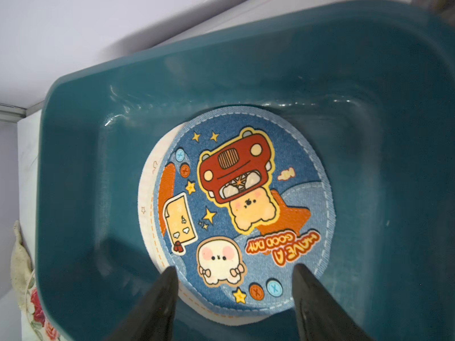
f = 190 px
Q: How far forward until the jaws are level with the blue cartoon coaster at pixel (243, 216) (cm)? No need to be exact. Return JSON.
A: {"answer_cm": 7}
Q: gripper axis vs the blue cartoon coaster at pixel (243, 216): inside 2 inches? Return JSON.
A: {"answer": true}
